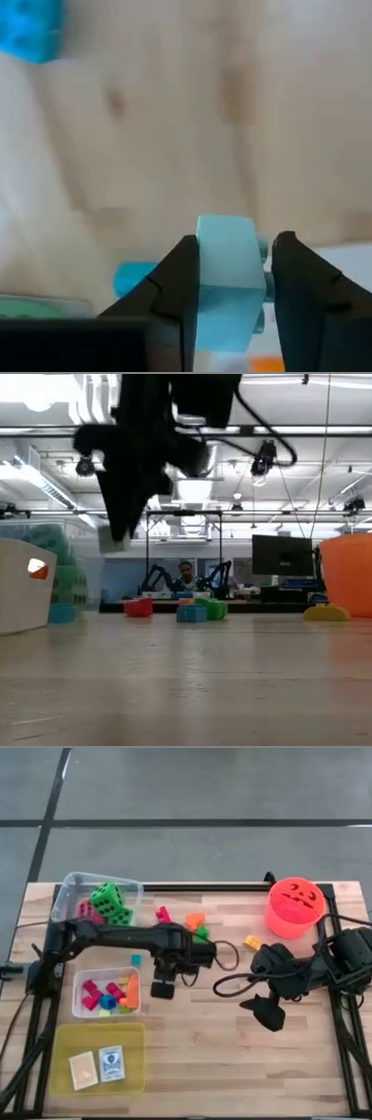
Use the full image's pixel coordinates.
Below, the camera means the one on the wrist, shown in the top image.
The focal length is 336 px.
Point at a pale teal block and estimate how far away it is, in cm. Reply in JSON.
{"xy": [227, 271], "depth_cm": 9.7}
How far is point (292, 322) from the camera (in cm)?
7.5
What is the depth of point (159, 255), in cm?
24.0
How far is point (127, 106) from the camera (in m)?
0.192
